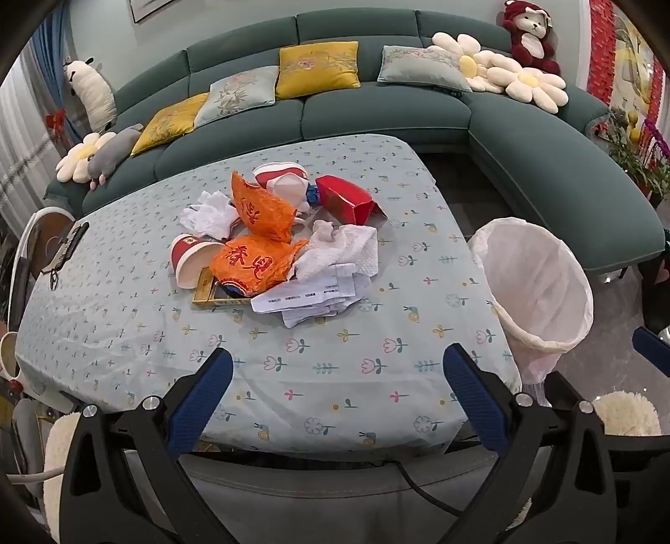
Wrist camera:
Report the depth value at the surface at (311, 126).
Approximately 34.2 inches.

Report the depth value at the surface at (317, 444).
Approximately 7.6 inches.

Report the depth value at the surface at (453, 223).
Approximately 13.1 inches.

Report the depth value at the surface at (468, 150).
Approximately 36.9 inches.

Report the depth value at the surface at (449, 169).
Approximately 46.3 inches.

